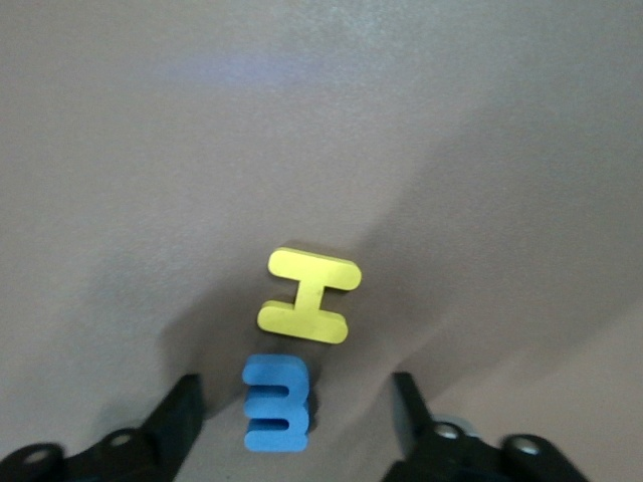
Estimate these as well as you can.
Question: To pick up the blue letter at (278, 406), how wide is it across in meters?
Answer: 0.024 m

Question: How long is the blue letter at (278, 406), measured along its longest visible side in meters?
Answer: 0.038 m

Question: How far away from the viewer does the blue letter at (278, 406) sit in meters?
Answer: 0.143 m

